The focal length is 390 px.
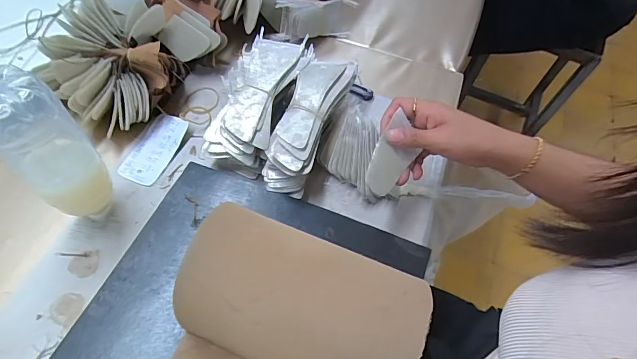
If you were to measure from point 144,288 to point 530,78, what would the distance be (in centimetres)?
147.6

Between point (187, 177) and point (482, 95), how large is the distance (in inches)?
50.19

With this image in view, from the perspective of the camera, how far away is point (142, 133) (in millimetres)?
516

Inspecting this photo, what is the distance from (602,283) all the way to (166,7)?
58.7 centimetres

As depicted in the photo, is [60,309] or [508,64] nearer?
[60,309]

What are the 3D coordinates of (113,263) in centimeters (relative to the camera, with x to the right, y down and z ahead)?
(-22.7, 9.3, 42.9)

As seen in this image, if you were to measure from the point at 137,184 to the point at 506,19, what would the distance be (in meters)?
0.945

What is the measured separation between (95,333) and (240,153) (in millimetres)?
233

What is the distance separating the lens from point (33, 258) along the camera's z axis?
42.4 centimetres

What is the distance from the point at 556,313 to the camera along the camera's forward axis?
256 millimetres

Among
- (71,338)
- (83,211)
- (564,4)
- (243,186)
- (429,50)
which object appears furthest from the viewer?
(564,4)

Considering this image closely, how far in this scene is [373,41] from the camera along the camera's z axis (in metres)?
0.665

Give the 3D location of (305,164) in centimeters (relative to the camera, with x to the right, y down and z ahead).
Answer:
(-1.4, -1.7, 44.1)

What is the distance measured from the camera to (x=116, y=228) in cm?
44.9

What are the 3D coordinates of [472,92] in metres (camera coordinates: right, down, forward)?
(0.561, -0.317, 1.438)

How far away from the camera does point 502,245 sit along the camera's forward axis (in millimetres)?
1224

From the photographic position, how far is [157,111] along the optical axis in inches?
20.71

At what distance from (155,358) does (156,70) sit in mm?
343

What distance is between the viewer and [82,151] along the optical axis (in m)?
0.364

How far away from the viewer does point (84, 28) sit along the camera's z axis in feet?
1.623

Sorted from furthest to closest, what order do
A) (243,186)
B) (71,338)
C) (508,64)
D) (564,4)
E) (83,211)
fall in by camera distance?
(508,64)
(564,4)
(243,186)
(83,211)
(71,338)

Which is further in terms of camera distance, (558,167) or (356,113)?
(356,113)

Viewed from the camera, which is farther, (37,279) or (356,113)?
(356,113)
